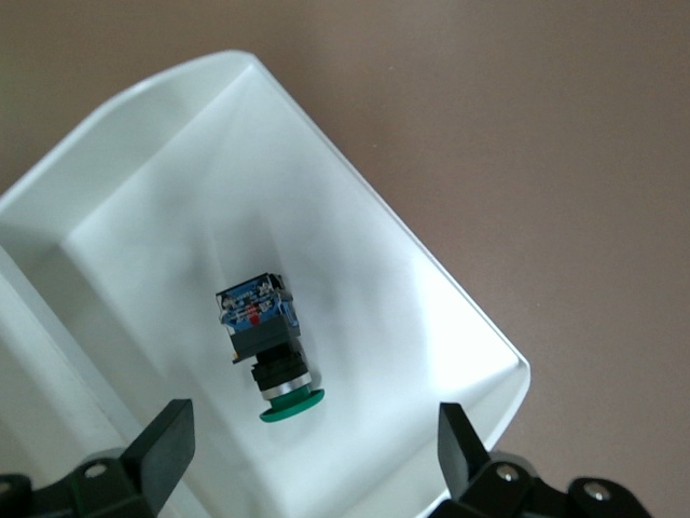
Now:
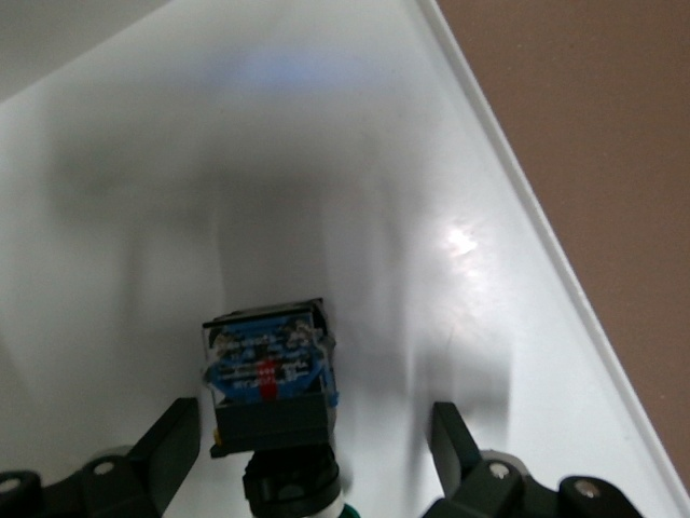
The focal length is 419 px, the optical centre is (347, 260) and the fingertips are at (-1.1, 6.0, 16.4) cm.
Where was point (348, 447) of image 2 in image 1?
[314, 355]
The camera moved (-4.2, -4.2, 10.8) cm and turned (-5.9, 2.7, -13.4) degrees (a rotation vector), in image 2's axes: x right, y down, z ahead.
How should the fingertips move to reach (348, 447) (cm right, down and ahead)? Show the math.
Same point in image 1: (314, 355)
Lens distortion: small
Without the rotation = (314, 355) rotated by (5.9, -2.7, 13.4) degrees = (279, 299)
Parallax in y = 299 − 447 = -148 px
Pixels from centre = 299 − 260 = 39 px
Depth = (focal length × move down − pixels from centre × move ahead) / parallax = (419 × (-4.2) − 39 × 10.8) / (-148) = (-1759.8 − 421.2) / (-148) = -2181 / (-148) = 14.7 cm
Right of the camera = (x − centre x) × depth / focal length = (348 − 347) × 14.7 / 419 = 0.0 cm
Down from the camera = (y − centre y) × depth / focal length = (447 − 260) × 14.7 / 419 = 6.6 cm
Offset = (right, down, depth) − fingertips = (0.0, 6.6, 14.7) − (-1.1, 6.0, 16.4) = (1.1, 0.6, -1.7) cm
Would the fingertips close on that exact spot? yes
